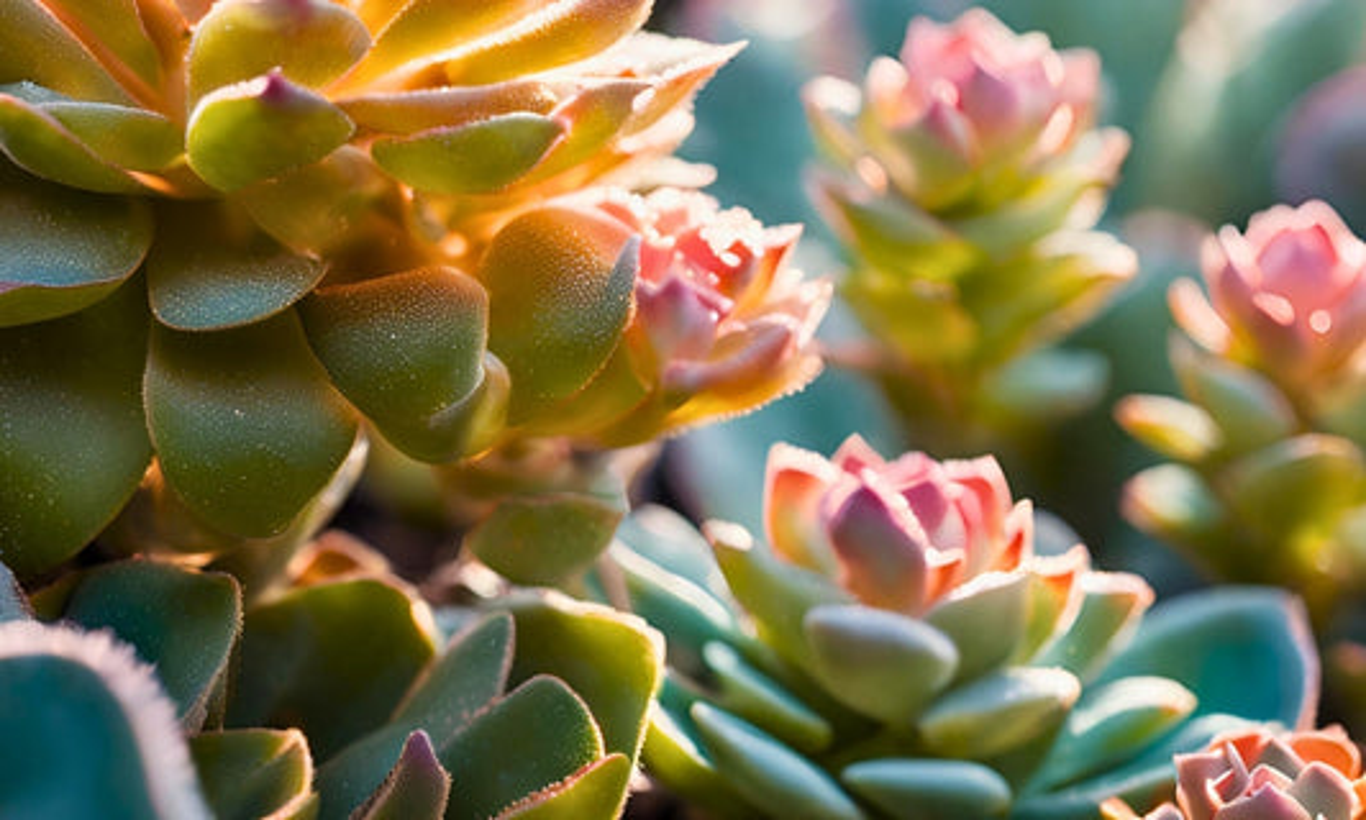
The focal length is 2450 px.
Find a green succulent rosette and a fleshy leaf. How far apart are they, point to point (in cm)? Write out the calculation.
Green succulent rosette: at (970, 224), depth ≈ 34.6 cm
Fleshy leaf: at (244, 424), depth ≈ 25.3 cm
Offset across the image ≈ 9.0 cm
Depth offset = 34.6 - 25.3 = 9.3 cm
Total distance = √(offset across the image² + depth offset²) = √(9.0² + 9.3²) = 12.9 cm
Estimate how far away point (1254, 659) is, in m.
0.317
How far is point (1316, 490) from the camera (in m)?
0.338
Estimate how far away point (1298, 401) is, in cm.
34.1
